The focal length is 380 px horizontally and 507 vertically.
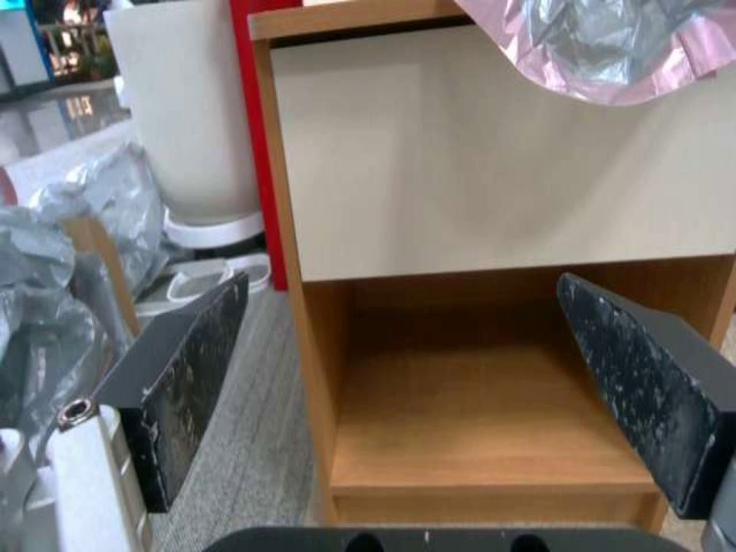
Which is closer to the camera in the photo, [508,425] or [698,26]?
[698,26]

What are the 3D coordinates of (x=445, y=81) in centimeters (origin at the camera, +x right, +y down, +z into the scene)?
(5.6, -10.4, 26.4)

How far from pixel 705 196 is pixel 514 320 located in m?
0.35

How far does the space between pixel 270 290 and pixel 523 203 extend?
70.8cm

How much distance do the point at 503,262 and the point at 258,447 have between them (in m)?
0.43

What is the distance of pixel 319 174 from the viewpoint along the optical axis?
0.30 meters

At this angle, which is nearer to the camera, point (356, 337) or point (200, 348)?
point (200, 348)

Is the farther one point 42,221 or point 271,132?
point 42,221

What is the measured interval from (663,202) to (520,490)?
0.26 m

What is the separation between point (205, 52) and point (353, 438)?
2.317ft

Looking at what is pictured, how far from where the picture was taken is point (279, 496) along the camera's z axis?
0.51 m

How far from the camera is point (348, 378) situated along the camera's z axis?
1.807ft

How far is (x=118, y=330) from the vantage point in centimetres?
64.8

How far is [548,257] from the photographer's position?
0.31m

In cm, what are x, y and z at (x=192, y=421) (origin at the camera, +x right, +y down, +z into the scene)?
(-4.3, 2.7, 9.1)

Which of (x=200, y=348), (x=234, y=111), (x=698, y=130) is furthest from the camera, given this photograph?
(x=234, y=111)

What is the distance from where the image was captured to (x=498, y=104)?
26.7 cm

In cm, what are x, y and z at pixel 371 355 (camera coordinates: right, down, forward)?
(0.7, 9.2, 58.5)

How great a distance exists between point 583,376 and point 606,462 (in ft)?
0.38

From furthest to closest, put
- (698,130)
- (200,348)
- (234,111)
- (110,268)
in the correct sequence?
(234,111) > (110,268) > (698,130) > (200,348)

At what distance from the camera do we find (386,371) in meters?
0.56

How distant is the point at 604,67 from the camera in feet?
0.65

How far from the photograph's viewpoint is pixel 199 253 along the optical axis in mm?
1005
